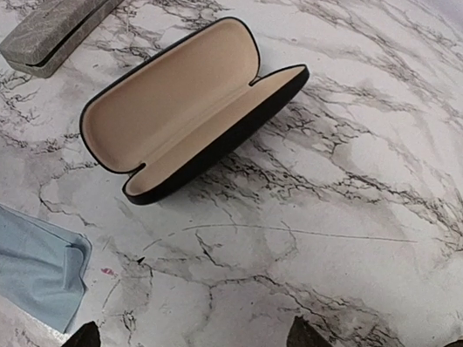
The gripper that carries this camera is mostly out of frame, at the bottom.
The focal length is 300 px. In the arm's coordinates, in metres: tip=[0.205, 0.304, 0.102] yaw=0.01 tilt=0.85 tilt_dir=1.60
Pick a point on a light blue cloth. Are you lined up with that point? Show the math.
Light blue cloth: at (30, 259)
Going straight down, the gripper lands at: (197, 324)
Gap right in the image ≈ -0.122 m
Gap up in the image ≈ 0.040 m
Image right, in the arm's axes = (cos(yaw), sin(yaw)) = (cos(0.01), sin(0.01)) = (1.000, 0.010)
Image up, in the arm's axes = (-sin(yaw), cos(yaw)) = (-0.010, 1.000)
Move = gap right × image right + gap up × image up = -0.122 × (1.000, 0.010) + 0.040 × (-0.010, 1.000) = (-0.122, 0.039) m
Goal = tip + move = (0.205, 0.304) + (-0.122, 0.039) = (0.083, 0.343) m
Distance to move = √((-0.122)² + 0.039²) = 0.128 m
Lined up (within 0.02 m)? 0.128 ≥ 0.02, so no
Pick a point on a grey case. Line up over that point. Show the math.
Grey case: at (39, 44)
Going straight down, the gripper lands at: (197, 324)
Gap right in the image ≈ -0.138 m
Gap up in the image ≈ 0.222 m
Image right, in the arm's axes = (cos(yaw), sin(yaw)) = (cos(0.01), sin(0.01)) = (1.000, 0.010)
Image up, in the arm's axes = (-sin(yaw), cos(yaw)) = (-0.010, 1.000)
Move = gap right × image right + gap up × image up = -0.138 × (1.000, 0.010) + 0.222 × (-0.010, 1.000) = (-0.140, 0.221) m
Goal = tip + move = (0.205, 0.304) + (-0.140, 0.221) = (0.065, 0.525) m
Distance to move = √((-0.140)² + 0.221²) = 0.262 m
Lined up before the move (within 0.02 m)? 0.262 ≥ 0.02, so no
